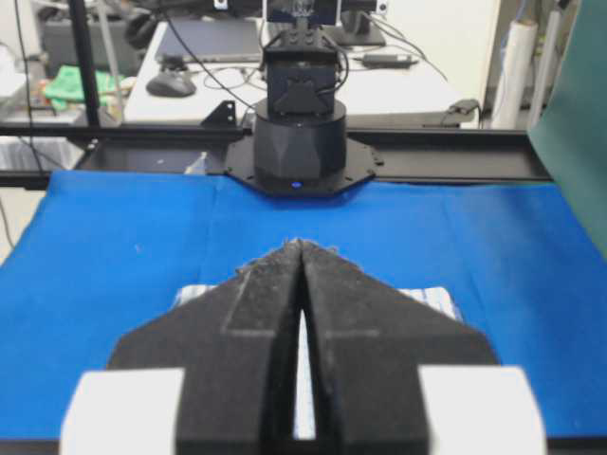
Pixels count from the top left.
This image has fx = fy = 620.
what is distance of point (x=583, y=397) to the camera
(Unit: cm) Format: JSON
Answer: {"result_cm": 51.0}
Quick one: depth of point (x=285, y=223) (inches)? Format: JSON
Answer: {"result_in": 29.0}
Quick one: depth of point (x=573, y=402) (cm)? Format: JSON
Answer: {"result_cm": 50.5}
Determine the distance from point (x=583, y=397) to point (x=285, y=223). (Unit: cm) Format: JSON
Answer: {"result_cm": 37.0}
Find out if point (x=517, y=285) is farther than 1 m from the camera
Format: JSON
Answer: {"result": false}
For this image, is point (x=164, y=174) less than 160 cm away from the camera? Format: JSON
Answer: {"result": true}
